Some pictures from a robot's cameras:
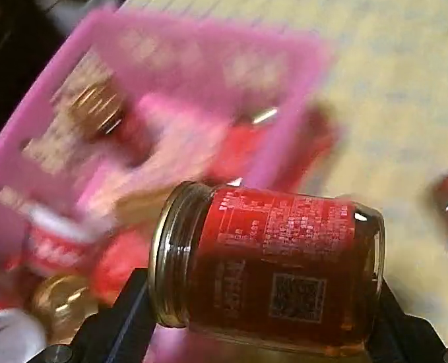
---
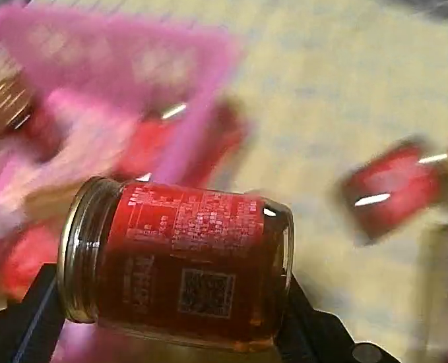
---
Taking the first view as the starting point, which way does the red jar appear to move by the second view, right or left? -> left
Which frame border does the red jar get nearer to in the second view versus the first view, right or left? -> left
